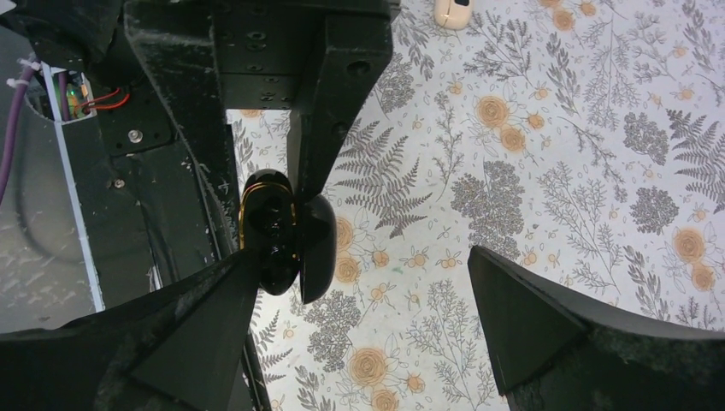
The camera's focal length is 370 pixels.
Input: Estimate the camera's range to pixel <515, 73>. Reply in plain English.
Output: Measured from the camera, pixel <515, 73> is 0.453 m away.
Input: How far does the camera sit from pixel <403, 175>? Reply in plain English.
Output: From the lens, pixel <403, 175> is about 0.426 m away.
Input: Estimate how far from the lens pixel <617, 32> is. Reply in plain English.
Output: Measured from the camera, pixel <617, 32> is 0.471 m away.
Input: If you stretched a string from pixel <235, 58> straight to pixel <403, 175>, how long would it be? Reply in plain English.
Output: In the real scene, pixel <235, 58> and pixel <403, 175> are separated by 0.306 m, point to point.
Input: How far does pixel <436, 60> lie from the point of view of this shot? Reply in plain English.
Output: The camera is separated from pixel <436, 60> by 0.446 m.
Input: Camera-to-pixel <235, 58> range? Reply in plain English.
Output: Seen from the camera, pixel <235, 58> lies at a depth of 0.134 m.
Input: Camera distance of pixel <304, 78>? Reply in plain English.
Output: The depth of pixel <304, 78> is 0.149 m.
